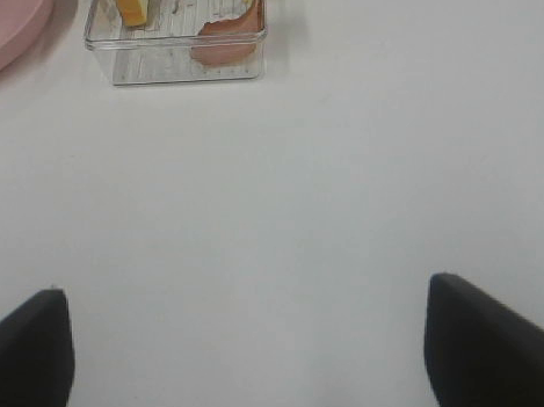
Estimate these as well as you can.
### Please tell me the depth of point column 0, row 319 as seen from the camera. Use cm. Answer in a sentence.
From where the picture was taken, point column 0, row 319 is about 34 centimetres away.

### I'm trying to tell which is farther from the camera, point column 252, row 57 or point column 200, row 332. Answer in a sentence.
When point column 252, row 57 and point column 200, row 332 are compared by camera distance, the farther is point column 252, row 57.

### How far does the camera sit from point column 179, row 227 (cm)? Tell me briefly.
The depth of point column 179, row 227 is 37 centimetres.

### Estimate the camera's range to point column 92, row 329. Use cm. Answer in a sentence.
In this image, the depth of point column 92, row 329 is roughly 34 centimetres.

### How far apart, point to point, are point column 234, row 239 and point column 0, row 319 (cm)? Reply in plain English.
Straight-line distance, point column 234, row 239 to point column 0, row 319: 15 centimetres.

